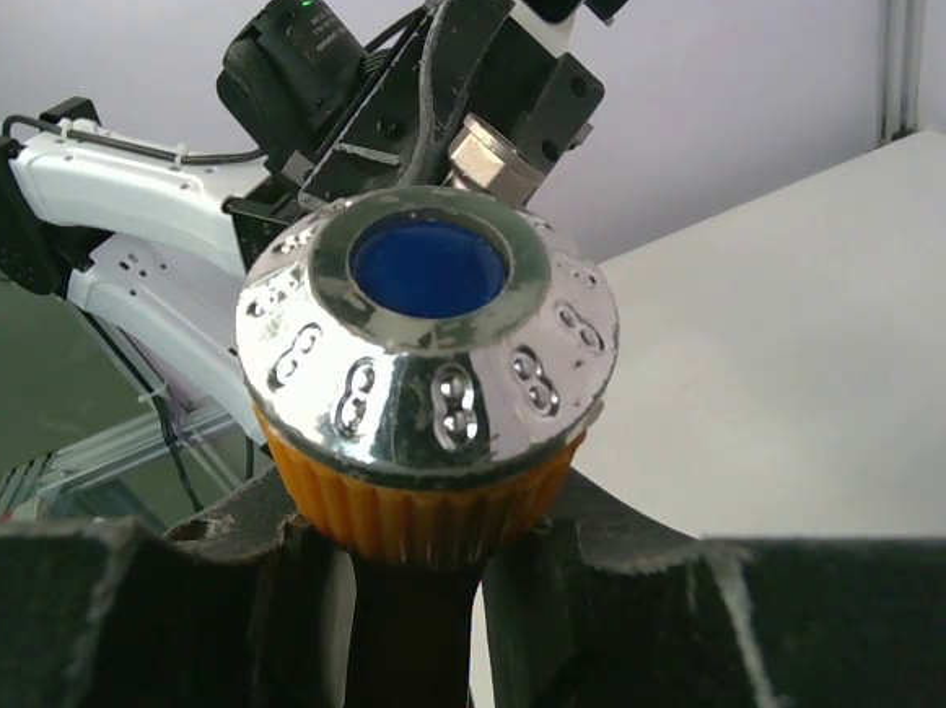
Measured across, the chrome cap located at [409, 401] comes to 4.6 cm.
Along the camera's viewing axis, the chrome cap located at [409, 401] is 6.6 cm out.
